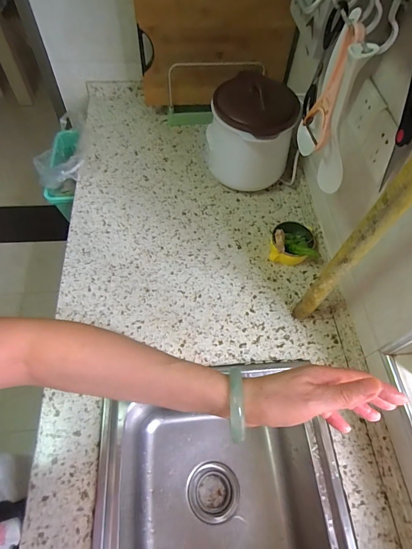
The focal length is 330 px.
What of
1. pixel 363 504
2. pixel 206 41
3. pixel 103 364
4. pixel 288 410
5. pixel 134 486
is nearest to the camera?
pixel 288 410

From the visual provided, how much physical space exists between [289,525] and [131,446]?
36.5 cm

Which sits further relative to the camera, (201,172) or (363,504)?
(201,172)

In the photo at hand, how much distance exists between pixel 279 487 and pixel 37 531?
478 mm

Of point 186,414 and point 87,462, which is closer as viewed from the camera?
point 87,462

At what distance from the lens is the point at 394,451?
21.27 inches

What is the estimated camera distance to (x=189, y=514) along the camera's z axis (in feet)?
2.286

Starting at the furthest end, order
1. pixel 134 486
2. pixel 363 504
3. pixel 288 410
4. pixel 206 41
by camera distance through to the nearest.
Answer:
pixel 206 41
pixel 134 486
pixel 363 504
pixel 288 410

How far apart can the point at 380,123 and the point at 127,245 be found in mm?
554

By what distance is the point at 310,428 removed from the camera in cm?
60.3

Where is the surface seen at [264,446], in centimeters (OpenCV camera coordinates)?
(13.4, 39.8, 76.1)

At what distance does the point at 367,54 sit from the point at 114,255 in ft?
1.935

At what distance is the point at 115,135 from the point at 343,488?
99.3cm

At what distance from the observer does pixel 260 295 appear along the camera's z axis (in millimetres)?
720

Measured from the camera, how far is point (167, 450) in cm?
73.5

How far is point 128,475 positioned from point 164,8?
1.056 m

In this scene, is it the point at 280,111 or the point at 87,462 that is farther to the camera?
the point at 280,111

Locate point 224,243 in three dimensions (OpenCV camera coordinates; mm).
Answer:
(44, -74, 786)

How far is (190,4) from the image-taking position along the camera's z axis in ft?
2.495

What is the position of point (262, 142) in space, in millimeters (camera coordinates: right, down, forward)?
(122, -284, 706)

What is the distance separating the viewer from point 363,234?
42.4cm

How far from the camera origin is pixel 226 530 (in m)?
0.681

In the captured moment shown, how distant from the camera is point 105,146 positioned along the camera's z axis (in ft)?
3.029
